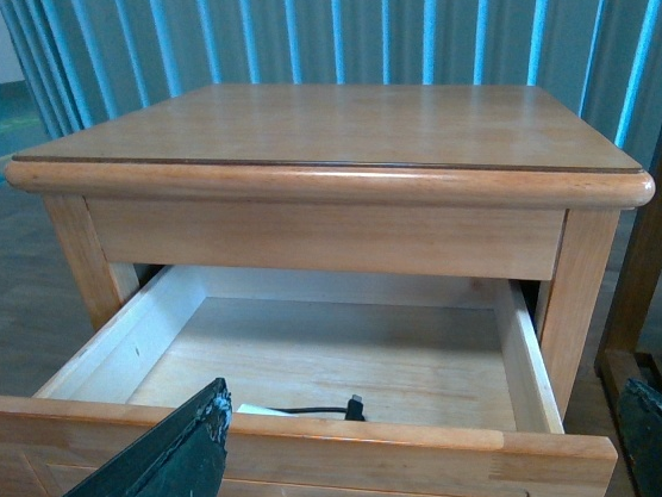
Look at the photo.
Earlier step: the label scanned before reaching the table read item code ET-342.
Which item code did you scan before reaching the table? The item code I scanned was ET-342.
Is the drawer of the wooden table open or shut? The drawer is open.
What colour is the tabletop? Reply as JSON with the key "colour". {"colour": "brown"}
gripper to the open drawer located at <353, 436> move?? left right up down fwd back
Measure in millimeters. left: 21 millimeters, down: 120 millimeters, forward: 95 millimeters
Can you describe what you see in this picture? A wooden table stands in front of a blue-grey ridged backdrop, with its drawer pulled out to show a pale interior holding a white item and a black cable-like item, while dark gripper fingers show at the lower edges.
